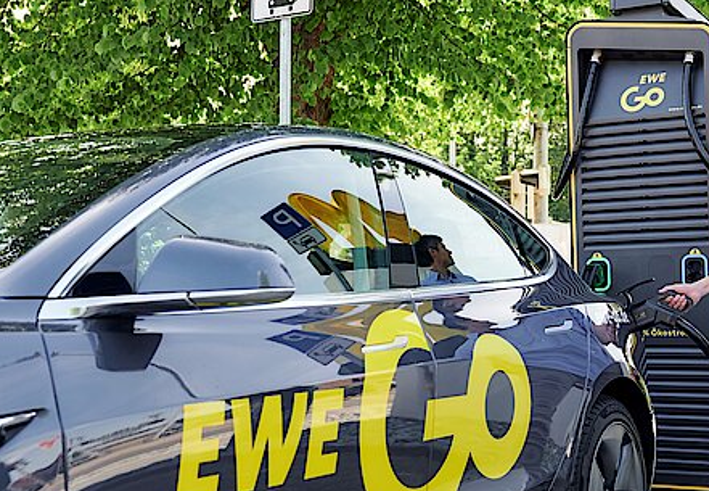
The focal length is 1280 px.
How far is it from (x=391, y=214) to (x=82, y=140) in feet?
3.02

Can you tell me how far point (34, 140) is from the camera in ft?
12.1

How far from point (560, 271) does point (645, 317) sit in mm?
1080

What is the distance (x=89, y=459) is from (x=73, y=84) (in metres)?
9.27

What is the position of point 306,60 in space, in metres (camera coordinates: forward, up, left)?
(11.36, 1.63, 0.42)

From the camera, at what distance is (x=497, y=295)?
417 cm

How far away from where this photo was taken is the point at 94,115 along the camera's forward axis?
41.5ft

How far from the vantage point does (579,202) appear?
689cm

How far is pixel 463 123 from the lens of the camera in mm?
17103

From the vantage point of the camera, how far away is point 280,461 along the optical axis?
9.70ft

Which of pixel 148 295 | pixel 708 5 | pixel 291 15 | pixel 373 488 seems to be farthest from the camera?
pixel 708 5

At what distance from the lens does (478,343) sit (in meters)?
3.91

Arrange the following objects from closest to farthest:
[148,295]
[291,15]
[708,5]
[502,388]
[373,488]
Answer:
[148,295], [373,488], [502,388], [291,15], [708,5]

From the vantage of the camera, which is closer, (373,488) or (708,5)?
(373,488)

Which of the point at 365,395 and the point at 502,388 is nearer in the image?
the point at 365,395

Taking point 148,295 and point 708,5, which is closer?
point 148,295

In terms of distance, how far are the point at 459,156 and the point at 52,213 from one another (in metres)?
54.5

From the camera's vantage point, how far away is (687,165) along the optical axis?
658 cm

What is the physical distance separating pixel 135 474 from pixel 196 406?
23cm

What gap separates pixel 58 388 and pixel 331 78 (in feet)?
32.1

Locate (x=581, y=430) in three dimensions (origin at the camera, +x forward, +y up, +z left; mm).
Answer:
(4426, -645, -791)

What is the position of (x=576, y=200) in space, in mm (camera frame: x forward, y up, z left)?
(6873, 242, -1195)

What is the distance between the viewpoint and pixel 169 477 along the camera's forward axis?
2.65m
